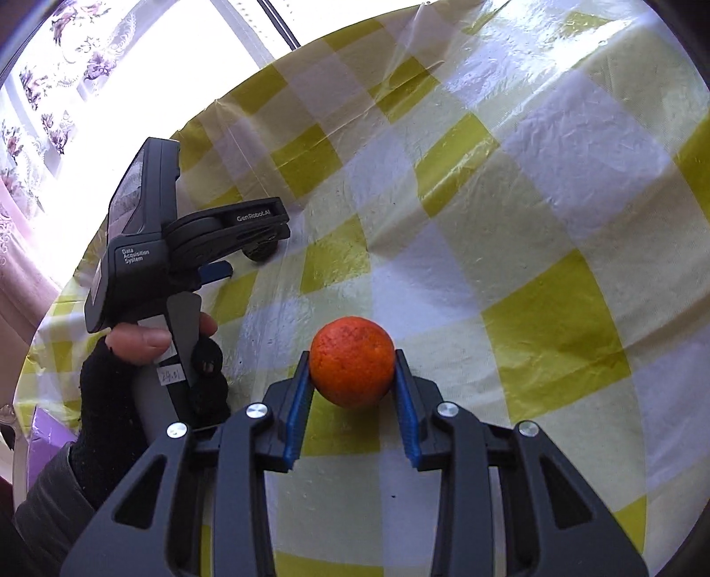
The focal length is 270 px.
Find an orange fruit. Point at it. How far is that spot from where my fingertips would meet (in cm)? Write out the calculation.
Where the fingertips would meet: at (357, 367), depth ≈ 12.9 cm
Orange fruit: at (351, 363), depth ≈ 9.7 cm
Ahead = object depth - fingertip depth = 9.7 - 12.9 = -3.2 cm
Right of the fingertips ≈ -0.2 cm
Down from the fingertips ≈ -1.1 cm
Straight-line distance = √(ahead² + right² + down²) = √((-3.2)² + (-0.2)² + (-1.1)²) = 3.4 cm
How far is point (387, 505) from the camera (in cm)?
8.7
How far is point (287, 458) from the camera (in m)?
0.06
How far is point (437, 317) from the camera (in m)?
0.13
